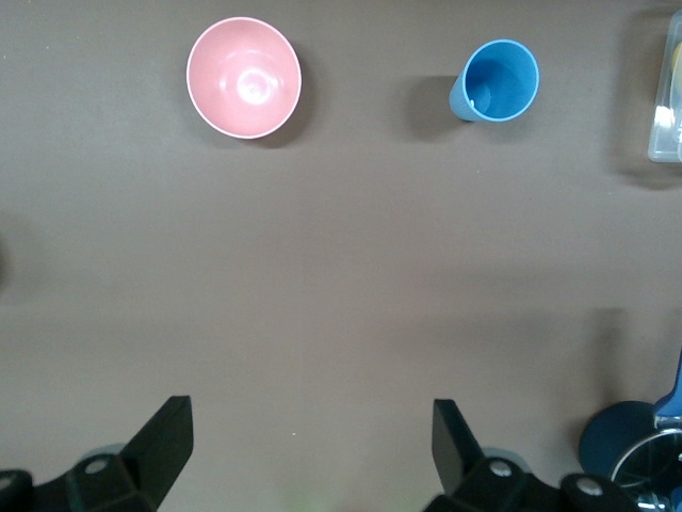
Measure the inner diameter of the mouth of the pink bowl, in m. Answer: 0.127
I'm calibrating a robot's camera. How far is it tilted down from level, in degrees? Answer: 79
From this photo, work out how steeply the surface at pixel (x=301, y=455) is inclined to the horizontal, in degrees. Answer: 0
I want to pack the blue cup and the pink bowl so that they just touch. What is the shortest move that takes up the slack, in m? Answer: 0.179
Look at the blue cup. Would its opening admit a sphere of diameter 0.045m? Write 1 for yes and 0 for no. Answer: 1
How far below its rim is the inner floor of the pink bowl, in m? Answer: 0.040
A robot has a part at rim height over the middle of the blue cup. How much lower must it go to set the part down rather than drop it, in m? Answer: 0.101
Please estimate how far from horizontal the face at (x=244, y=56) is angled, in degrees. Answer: 26
